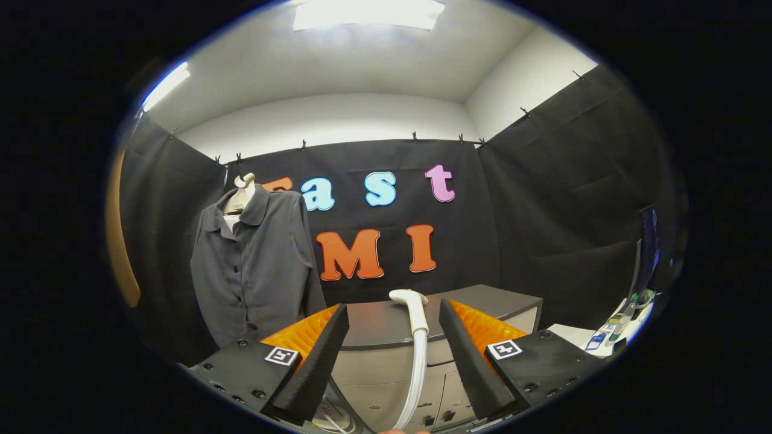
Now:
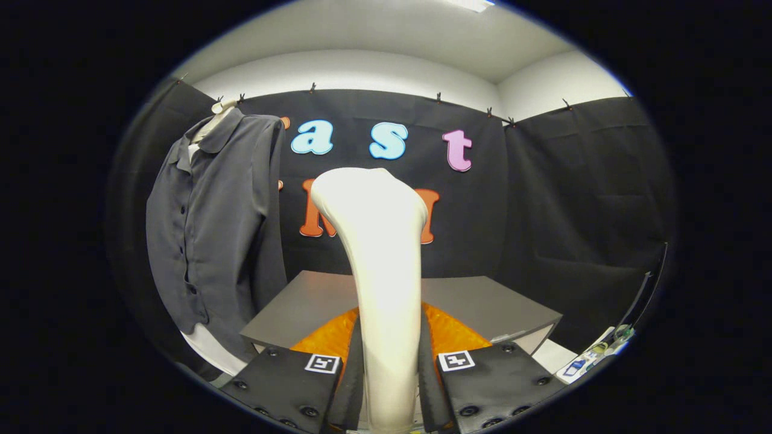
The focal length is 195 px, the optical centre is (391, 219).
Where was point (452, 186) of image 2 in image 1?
[442, 217]
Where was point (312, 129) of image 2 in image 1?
[313, 187]
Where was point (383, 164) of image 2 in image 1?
[381, 210]
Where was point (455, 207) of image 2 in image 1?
[449, 233]
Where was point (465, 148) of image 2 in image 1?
[447, 180]
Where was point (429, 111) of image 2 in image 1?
[409, 153]
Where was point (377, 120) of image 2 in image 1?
[367, 171]
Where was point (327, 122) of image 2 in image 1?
[325, 179]
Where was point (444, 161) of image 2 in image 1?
[431, 197]
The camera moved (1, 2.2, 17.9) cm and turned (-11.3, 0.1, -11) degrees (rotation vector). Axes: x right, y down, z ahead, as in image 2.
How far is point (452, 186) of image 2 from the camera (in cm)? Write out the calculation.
Match in image 1: (442, 217)
Lens distortion: small
Corrected for the turn = (442, 217) rotated by (11.3, -0.1, 11) degrees = (446, 188)
Parallax in x = 446 − 452 = -6 px, too small to triangulate
Depth by eye ≈ 115.5 cm
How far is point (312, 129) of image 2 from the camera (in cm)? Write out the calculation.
Match in image 1: (313, 187)
Lens distortion: too large to triangulate
Depth by eye ≈ 99.8 cm
